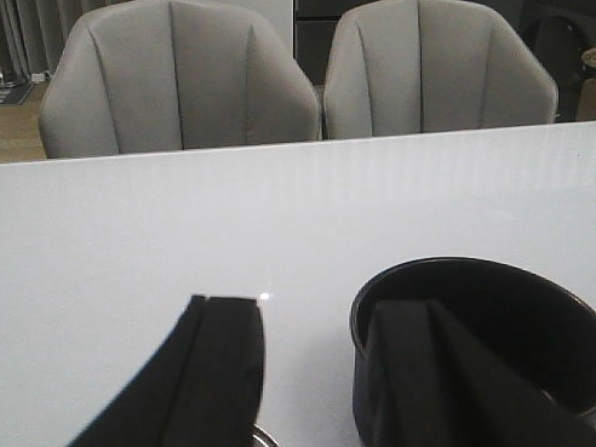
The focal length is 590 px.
Of point (150, 156) and point (348, 30), the one farther from the camera is point (348, 30).
Along the camera's viewing axis, point (256, 291) is 22.6in out.
A straight line from point (299, 195) to point (285, 351) would be 11.6in long.
Relative to the camera, point (299, 195) sits at a depth of 29.6in.
Of point (73, 223) and point (356, 439), the one sitting further away is point (73, 223).
The actual distance between point (348, 30) and point (356, 439) is close to 35.4in.
The vector from point (150, 156) to point (73, 223) has a length of 7.9in.
